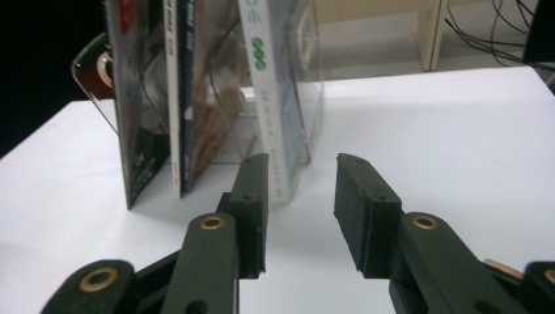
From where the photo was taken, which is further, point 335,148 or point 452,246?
point 335,148

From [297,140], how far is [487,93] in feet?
0.81

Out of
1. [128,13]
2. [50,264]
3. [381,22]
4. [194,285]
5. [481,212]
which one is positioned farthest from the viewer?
[381,22]

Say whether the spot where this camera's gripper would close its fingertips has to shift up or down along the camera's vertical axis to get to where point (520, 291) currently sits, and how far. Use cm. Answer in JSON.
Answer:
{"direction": "down", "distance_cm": 2.0}

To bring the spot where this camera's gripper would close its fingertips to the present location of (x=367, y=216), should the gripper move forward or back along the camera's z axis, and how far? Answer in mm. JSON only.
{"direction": "back", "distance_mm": 37}

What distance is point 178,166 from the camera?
10.90 inches

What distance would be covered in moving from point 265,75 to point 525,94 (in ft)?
1.04

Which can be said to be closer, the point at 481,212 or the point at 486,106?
the point at 481,212

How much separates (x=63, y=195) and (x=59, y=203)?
0.046ft

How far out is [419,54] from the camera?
1678 mm

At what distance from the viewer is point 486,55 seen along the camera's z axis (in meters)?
1.51

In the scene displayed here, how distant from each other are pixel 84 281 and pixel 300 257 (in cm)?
20.6

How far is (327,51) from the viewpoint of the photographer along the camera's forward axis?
195.9cm

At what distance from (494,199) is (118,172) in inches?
16.85

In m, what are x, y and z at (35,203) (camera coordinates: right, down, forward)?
(-0.322, 0.061, 0.376)

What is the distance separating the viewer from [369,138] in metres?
0.33

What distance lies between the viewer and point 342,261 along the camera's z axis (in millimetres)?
231

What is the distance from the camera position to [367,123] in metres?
0.35

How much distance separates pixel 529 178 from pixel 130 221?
39.2 centimetres

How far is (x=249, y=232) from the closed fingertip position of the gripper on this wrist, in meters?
0.04

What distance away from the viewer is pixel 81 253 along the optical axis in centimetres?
29.8

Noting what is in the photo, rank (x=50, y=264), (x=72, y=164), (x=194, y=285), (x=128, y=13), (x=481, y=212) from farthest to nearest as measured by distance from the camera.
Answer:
(x=72, y=164), (x=50, y=264), (x=481, y=212), (x=128, y=13), (x=194, y=285)

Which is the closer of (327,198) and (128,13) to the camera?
(128,13)

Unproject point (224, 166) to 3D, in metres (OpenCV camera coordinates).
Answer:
(-0.064, 0.011, 0.346)

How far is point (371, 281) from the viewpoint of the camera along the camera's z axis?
0.704 ft

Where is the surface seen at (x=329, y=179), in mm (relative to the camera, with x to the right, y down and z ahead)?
(54, 23, 296)

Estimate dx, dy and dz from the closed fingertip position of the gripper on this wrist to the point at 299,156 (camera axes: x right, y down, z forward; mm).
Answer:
(13, -8, 180)
